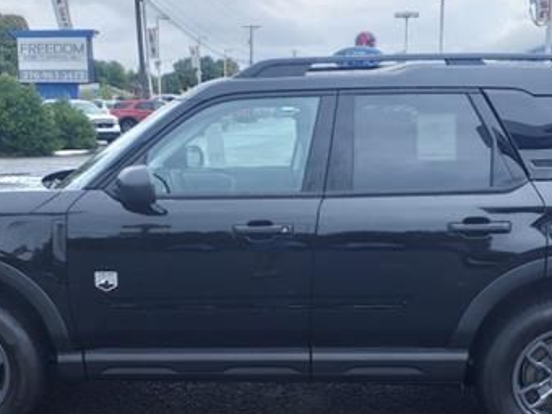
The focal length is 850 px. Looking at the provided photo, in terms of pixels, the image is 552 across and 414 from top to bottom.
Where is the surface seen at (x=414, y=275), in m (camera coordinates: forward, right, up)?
(4.06, 0.66, -0.33)

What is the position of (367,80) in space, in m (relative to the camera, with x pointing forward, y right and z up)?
(4.28, 0.45, 0.62)

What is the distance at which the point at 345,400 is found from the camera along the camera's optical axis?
4942mm

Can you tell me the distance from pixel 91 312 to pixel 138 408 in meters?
0.94

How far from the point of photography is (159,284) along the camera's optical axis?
13.4 ft

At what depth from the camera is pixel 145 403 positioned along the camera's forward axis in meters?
4.90

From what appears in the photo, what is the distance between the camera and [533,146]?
4179 mm

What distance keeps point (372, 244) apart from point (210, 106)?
106 centimetres

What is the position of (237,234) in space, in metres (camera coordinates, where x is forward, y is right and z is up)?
(4.05, -0.18, -0.13)

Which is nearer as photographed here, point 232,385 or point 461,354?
point 461,354

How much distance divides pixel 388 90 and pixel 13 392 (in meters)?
2.39

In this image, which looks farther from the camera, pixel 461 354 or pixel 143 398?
pixel 143 398

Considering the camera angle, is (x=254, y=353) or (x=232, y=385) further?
(x=232, y=385)

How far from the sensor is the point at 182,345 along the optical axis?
4169 millimetres

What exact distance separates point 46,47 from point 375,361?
2968 cm

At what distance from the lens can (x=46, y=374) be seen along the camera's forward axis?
4.24 metres

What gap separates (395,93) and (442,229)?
28.5 inches

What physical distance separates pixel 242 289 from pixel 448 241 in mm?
1010

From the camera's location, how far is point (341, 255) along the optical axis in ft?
13.3

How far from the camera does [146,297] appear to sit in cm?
411

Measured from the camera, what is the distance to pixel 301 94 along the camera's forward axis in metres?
4.28
